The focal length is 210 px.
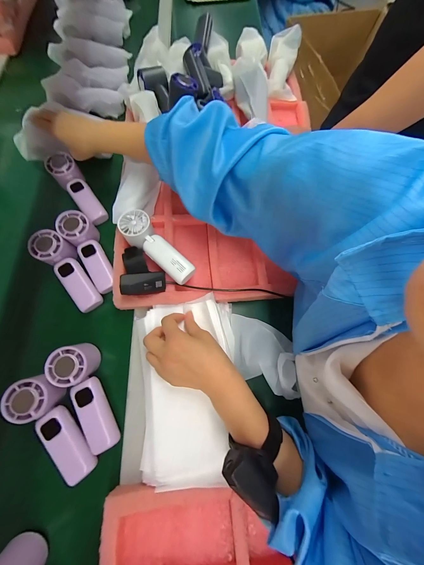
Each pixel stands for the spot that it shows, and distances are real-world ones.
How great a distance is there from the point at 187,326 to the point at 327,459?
0.224 meters

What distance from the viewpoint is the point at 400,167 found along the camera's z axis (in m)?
0.153

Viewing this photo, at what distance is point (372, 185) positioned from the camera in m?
0.166

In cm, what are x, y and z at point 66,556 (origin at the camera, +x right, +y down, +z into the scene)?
(-19.8, 37.2, 28.7)

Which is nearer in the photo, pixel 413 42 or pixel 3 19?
pixel 413 42

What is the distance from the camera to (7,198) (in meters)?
0.468

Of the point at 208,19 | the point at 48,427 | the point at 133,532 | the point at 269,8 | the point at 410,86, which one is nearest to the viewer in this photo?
the point at 133,532

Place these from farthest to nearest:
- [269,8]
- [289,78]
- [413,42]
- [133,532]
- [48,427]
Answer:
[269,8] > [289,78] > [413,42] > [48,427] > [133,532]

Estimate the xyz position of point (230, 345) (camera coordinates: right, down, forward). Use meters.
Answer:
(0.031, 0.103, 0.343)

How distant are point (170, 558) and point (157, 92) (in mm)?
781

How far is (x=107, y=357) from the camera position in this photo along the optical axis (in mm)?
408

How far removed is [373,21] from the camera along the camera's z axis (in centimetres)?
85.3

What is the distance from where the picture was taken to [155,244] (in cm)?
35.8

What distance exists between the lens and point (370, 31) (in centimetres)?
87.5

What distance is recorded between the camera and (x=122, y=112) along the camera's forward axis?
1.710 ft

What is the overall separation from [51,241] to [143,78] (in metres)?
0.395

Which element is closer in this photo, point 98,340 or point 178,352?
point 178,352

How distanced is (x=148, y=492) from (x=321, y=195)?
396 millimetres

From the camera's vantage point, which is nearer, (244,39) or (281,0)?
(244,39)

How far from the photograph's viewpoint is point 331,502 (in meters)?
0.202

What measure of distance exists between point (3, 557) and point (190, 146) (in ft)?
1.776

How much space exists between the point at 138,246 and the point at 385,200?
340mm

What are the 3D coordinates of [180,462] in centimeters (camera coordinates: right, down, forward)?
(-4.2, 23.9, 28.0)
